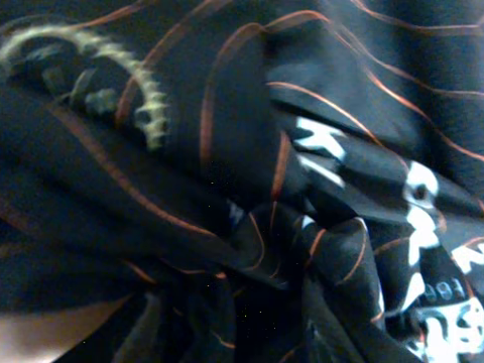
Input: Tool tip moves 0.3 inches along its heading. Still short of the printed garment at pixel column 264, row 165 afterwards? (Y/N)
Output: Y.
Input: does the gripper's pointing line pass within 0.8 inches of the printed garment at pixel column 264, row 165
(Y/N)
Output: N.
